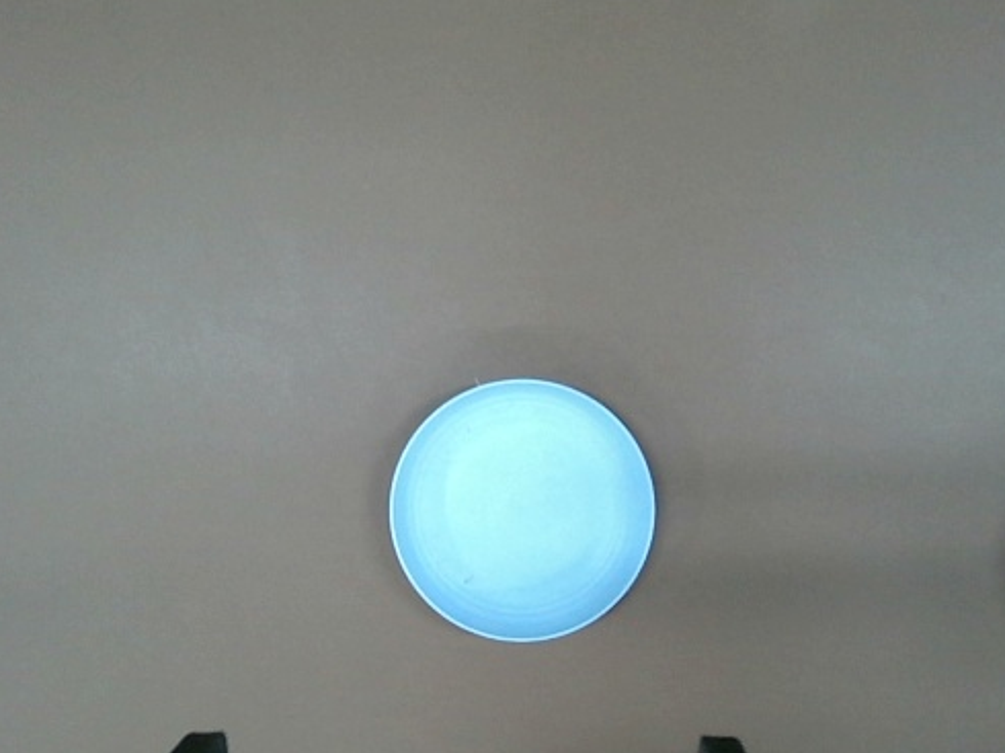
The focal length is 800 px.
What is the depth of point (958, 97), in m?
0.591
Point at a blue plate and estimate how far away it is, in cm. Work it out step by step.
Position in the image: (521, 513)
Edge pixels: (390, 510), (653, 510)
Size in pixels = 653 - 390 = 263 px
Real size ~ 19.8 cm
Distance from the camera = focal length * real size / size in pixels = 800 * 19.8 / 263 = 60.2 cm
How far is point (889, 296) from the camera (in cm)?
60.7
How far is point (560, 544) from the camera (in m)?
0.620
